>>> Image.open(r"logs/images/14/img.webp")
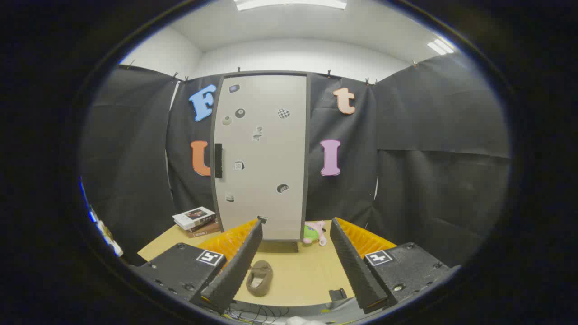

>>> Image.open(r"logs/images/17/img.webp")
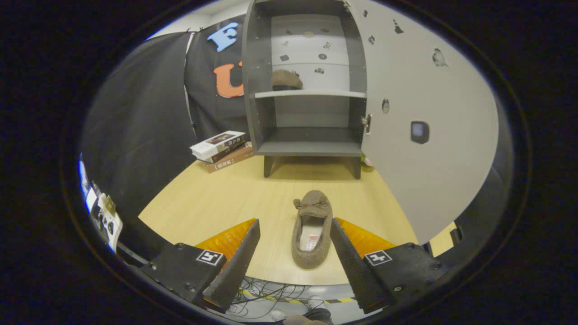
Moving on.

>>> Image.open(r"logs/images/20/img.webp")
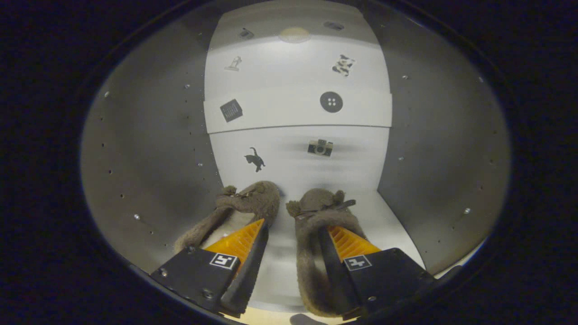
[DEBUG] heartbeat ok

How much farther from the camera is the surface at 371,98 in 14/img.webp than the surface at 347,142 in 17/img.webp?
53.7 centimetres.
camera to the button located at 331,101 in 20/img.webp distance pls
21.2 centimetres.
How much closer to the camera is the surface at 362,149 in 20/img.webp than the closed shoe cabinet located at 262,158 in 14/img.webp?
30.6 centimetres.
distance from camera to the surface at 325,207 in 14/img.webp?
116.0 centimetres.
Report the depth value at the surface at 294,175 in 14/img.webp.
56.1 centimetres.
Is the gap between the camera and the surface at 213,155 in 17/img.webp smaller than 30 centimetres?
No.
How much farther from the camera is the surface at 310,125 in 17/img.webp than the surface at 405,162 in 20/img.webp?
50.4 centimetres.
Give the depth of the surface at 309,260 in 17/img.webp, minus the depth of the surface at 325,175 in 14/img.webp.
-93.6 centimetres.
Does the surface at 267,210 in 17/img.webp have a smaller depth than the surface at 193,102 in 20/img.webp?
No.
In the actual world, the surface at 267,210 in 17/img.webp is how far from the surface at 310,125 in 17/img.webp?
50.4 centimetres.
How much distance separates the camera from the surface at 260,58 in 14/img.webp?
102.6 centimetres.
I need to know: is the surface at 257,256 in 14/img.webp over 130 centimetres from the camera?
No.
